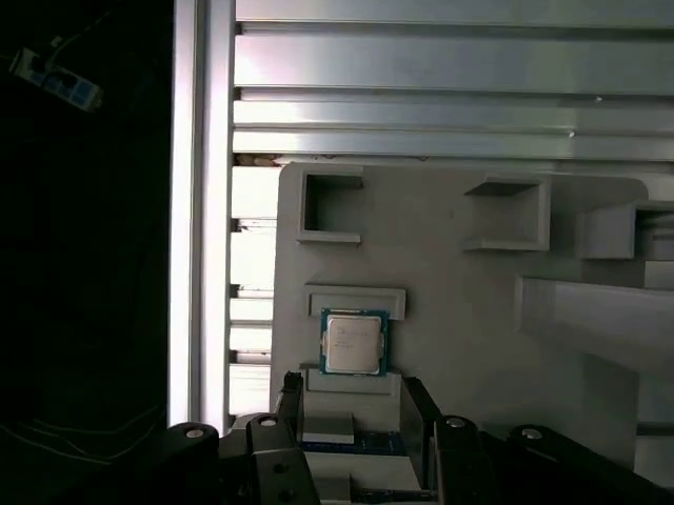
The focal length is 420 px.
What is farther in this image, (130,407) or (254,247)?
(130,407)

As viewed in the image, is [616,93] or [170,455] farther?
[616,93]

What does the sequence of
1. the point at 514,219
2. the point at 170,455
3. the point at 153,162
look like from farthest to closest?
the point at 153,162, the point at 514,219, the point at 170,455

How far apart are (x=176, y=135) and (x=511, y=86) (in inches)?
8.04

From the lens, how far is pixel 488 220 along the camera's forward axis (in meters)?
0.243

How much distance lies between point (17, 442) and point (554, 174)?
4.641 feet

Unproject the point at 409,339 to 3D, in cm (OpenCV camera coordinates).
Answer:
(4.4, 4.6, 24.5)

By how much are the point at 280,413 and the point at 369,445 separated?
127 millimetres

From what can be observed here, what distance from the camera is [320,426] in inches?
9.12

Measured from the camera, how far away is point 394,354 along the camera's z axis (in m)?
0.245

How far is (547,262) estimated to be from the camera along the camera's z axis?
9.61 inches

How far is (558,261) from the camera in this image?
0.244 metres

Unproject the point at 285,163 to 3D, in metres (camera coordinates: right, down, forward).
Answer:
(-0.030, -0.060, 0.258)

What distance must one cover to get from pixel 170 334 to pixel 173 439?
0.541 feet

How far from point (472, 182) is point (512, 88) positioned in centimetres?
6.4

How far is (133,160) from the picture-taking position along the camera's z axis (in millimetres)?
1085

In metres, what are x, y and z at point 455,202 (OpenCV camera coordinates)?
(0.071, -0.034, 0.244)

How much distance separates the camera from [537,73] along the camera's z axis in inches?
9.81

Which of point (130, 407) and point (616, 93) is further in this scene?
point (130, 407)

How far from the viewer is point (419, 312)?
0.802ft

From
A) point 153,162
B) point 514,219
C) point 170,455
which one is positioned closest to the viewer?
point 170,455

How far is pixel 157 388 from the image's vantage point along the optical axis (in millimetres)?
1088

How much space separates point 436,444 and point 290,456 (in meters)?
0.035
